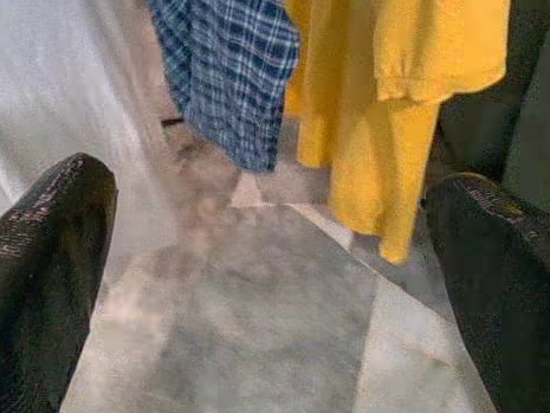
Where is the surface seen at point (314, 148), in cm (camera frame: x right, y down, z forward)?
(6.2, -9.5, 77.3)

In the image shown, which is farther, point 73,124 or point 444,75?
point 73,124

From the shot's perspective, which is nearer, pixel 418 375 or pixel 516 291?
pixel 516 291

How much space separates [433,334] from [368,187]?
25.3cm

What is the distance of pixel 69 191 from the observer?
0.076 m

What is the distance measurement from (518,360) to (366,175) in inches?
23.51

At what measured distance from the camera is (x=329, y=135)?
73.5 cm

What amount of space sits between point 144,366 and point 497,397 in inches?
29.03

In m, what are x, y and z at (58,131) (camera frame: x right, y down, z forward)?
(-0.243, -0.084, 0.512)

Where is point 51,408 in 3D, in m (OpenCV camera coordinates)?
(-0.033, 0.030, 0.070)

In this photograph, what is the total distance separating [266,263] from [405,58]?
514mm

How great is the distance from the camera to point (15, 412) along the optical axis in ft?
0.203

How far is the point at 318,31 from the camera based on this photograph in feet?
1.930

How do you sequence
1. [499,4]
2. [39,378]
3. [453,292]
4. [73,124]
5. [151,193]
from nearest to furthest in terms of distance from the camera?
[39,378], [453,292], [499,4], [73,124], [151,193]

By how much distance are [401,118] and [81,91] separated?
0.355 metres

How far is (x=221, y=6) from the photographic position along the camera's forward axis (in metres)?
0.384

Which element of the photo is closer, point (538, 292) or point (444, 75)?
point (538, 292)

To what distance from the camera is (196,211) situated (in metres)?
0.926

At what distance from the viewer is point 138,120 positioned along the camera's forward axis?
0.631 m

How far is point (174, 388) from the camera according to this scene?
72.3 cm

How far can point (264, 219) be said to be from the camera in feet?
2.953

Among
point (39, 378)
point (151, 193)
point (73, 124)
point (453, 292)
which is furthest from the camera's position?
point (151, 193)

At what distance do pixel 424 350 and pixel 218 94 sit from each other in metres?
0.500
